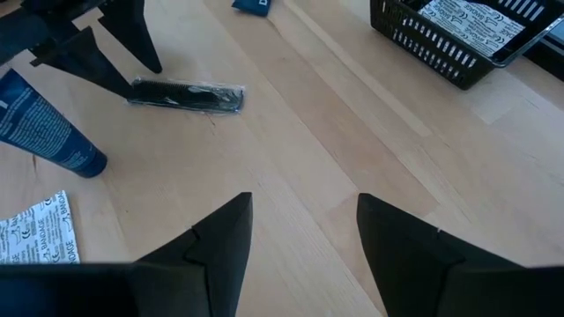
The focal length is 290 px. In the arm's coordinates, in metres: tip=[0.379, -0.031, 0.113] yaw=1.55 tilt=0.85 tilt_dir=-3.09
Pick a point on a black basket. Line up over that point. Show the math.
Black basket: at (463, 65)
Where the gripper would land: (308, 257)
Error right in the image: about 0.149 m
Error up in the image: about 0.161 m
Image right, in the arm's axes = (cos(yaw), sin(yaw)) = (cos(1.55), sin(1.55)) = (0.021, 1.000)
Image up, in the arm's axes = (-sin(yaw), cos(yaw)) = (-1.000, 0.021)
Move = error right * image right + error up * image up = 0.149 * (0.021, 1.000) + 0.161 * (-1.000, 0.021) = (-0.158, 0.152) m
Target = tip + move = (0.379, -0.031) + (-0.158, 0.152) = (0.221, 0.121) m
Length of the move = sqrt((-0.158)^2 + 0.152^2) = 0.219 m
Lined up to begin with (within 0.02 m)? 0.219 >= 0.02, so no
